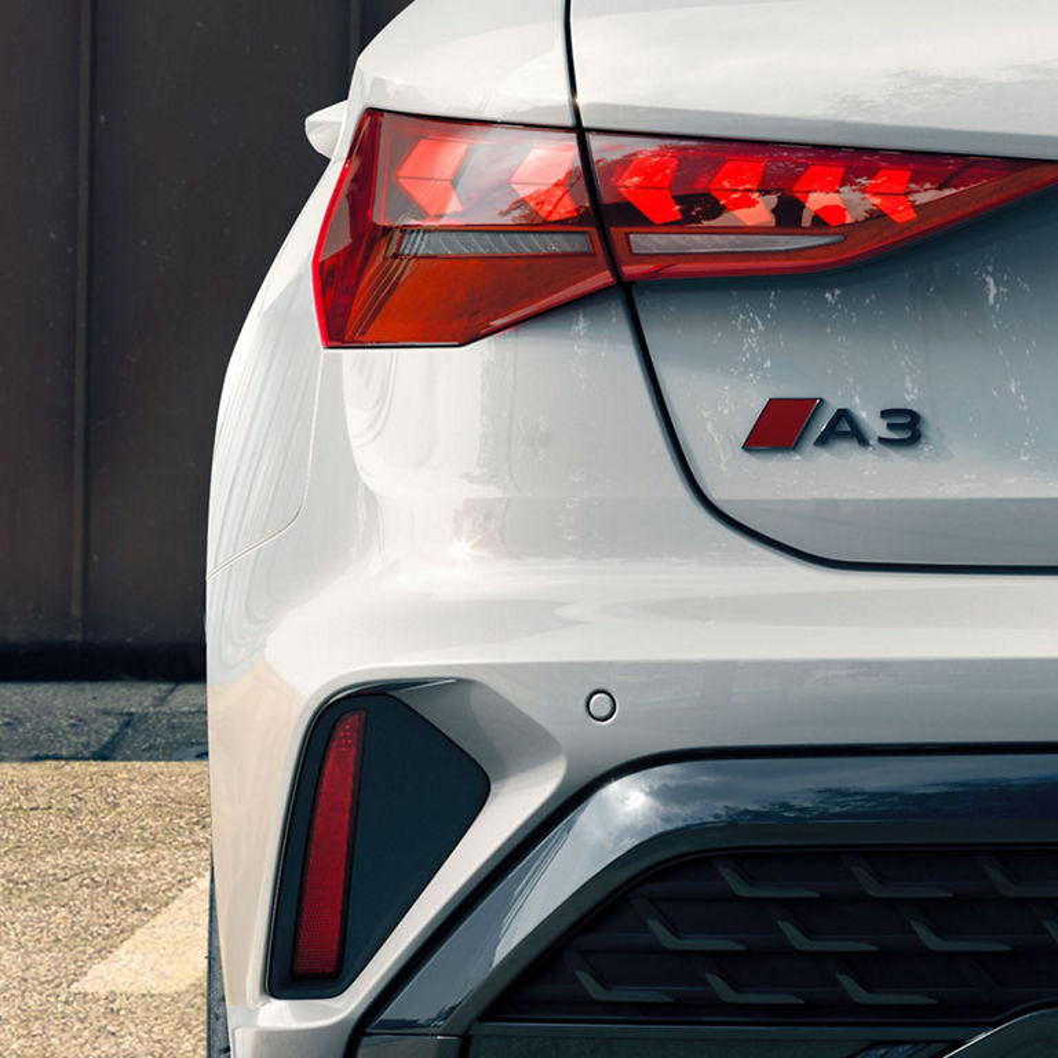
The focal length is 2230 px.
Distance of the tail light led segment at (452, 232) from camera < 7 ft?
yes
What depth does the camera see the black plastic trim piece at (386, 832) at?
5.4 ft
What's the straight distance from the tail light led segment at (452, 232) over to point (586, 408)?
0.6 ft
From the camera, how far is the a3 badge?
5.4 ft
